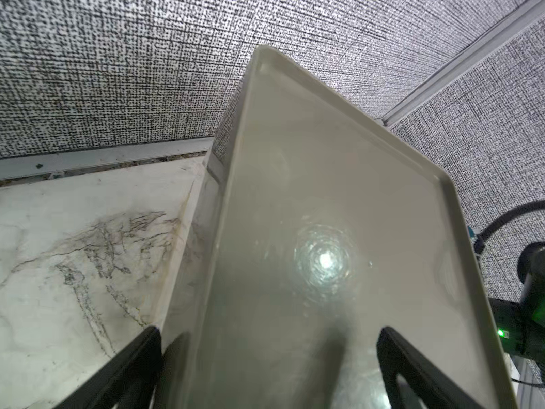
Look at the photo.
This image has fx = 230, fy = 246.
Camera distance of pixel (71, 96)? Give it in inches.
Depth: 8.0 inches.

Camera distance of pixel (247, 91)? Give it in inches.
Depth: 4.1 inches.

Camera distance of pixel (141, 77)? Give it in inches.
Depth: 8.9 inches.

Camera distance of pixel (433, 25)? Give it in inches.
Depth: 16.5 inches.

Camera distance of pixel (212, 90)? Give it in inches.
Depth: 11.5 inches.

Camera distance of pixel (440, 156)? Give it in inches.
Depth: 26.6 inches.

